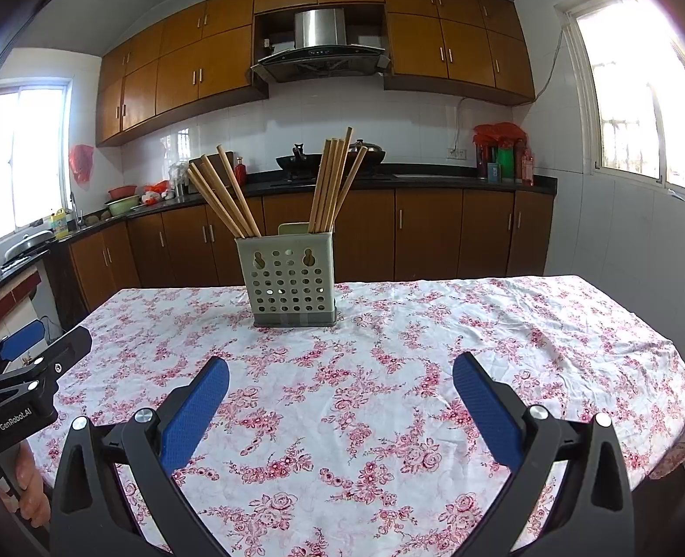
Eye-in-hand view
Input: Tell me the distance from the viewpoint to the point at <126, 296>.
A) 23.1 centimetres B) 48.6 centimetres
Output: B
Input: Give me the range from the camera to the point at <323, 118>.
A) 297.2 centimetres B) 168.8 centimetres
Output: B
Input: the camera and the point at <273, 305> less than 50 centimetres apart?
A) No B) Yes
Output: B
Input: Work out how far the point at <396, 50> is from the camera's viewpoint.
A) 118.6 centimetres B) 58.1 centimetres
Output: A
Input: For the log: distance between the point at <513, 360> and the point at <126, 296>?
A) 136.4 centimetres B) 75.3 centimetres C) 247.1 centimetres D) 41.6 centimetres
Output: B
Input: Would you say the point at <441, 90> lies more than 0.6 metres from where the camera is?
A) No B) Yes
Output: B
